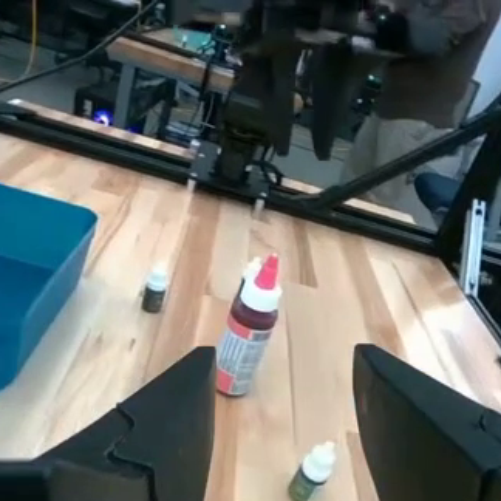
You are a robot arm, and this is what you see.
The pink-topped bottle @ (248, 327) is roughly 3.5 cm across.
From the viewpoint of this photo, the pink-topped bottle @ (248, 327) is 36.8 cm away.
